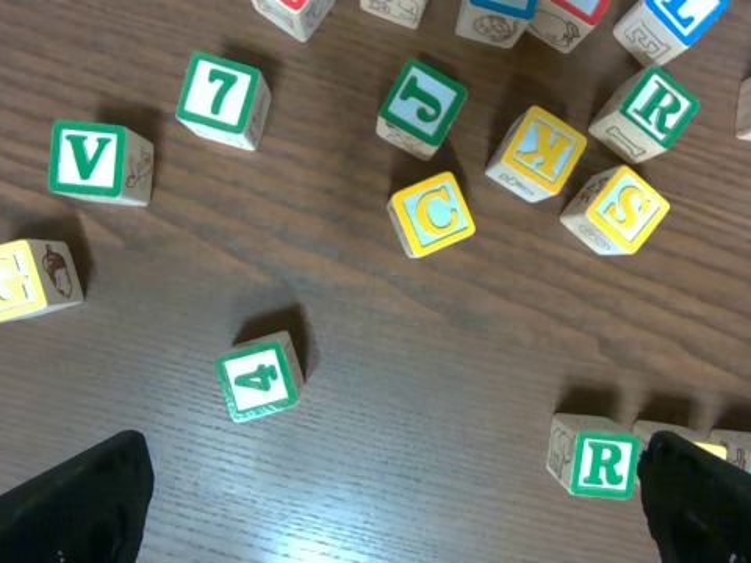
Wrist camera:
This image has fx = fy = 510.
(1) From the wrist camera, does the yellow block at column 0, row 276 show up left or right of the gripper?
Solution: left
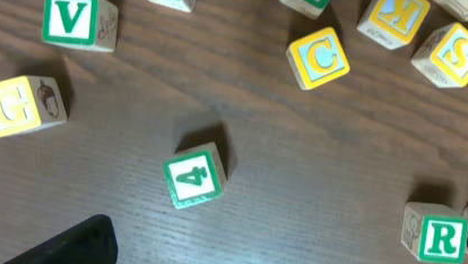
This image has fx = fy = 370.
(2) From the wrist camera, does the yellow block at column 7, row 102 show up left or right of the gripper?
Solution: left
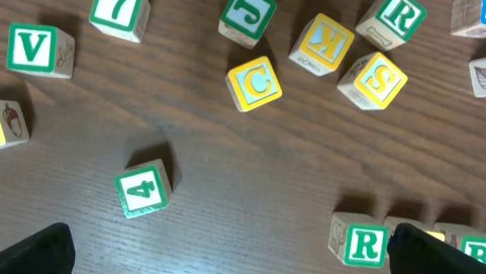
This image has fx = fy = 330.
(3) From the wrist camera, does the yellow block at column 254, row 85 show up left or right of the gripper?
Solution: right
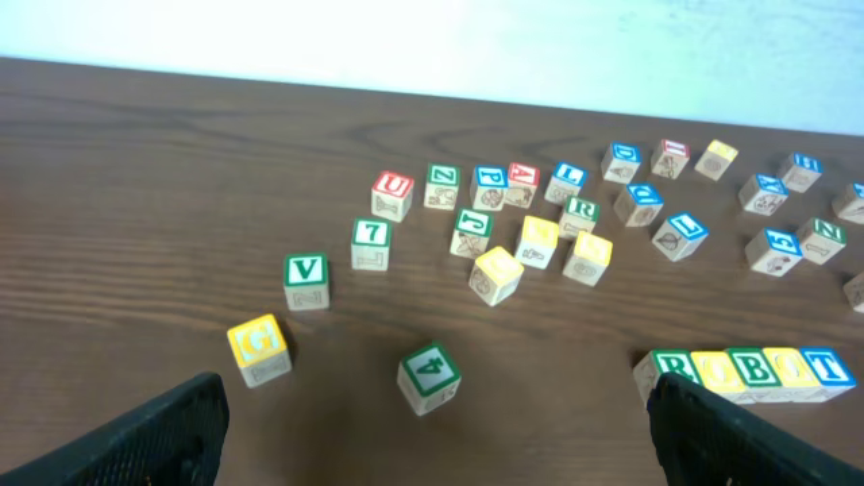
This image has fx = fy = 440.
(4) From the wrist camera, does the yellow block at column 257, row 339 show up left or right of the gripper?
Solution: left
